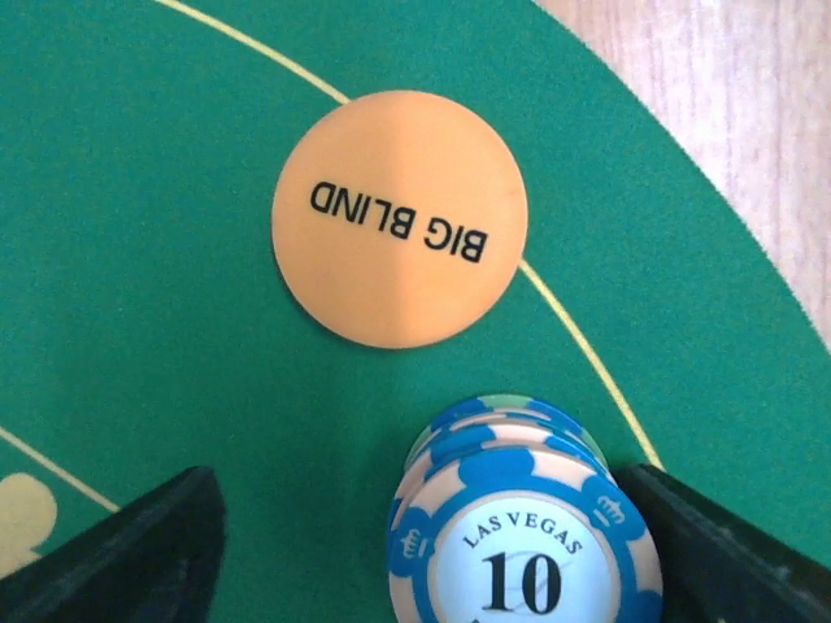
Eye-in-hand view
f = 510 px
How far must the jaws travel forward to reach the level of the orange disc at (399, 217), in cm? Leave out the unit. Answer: 2.2
